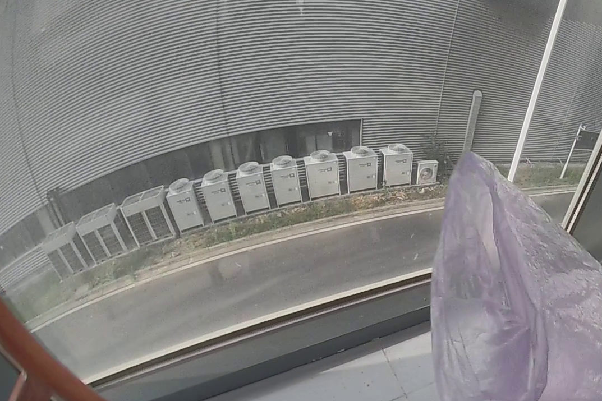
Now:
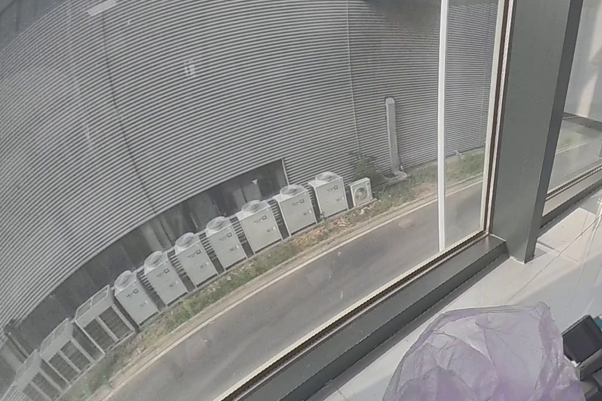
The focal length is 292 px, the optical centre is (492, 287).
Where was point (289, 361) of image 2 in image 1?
[343, 306]
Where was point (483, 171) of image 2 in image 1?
[571, 183]
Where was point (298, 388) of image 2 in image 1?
[344, 335]
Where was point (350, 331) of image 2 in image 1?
[413, 296]
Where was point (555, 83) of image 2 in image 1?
out of view
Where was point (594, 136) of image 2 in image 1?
out of view
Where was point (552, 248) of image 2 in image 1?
out of view
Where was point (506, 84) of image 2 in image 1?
out of view
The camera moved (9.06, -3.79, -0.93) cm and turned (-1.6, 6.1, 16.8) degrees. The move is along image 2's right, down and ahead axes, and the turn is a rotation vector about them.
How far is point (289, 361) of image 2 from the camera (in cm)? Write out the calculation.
Match in image 1: (343, 306)
Lens distortion: too large to triangulate
Estimated depth ≈ 53.2 cm
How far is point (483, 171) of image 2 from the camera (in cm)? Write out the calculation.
Match in image 1: (571, 183)
Lens distortion: too large to triangulate
Estimated depth ≈ 79.0 cm
